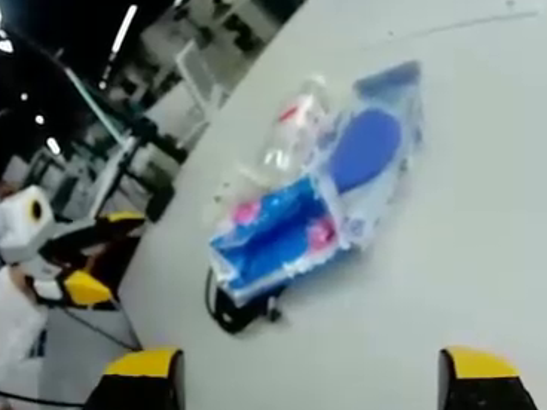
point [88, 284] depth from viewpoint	247 mm
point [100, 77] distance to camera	4090 mm
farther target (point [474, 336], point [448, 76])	point [448, 76]
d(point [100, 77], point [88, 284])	5051 mm
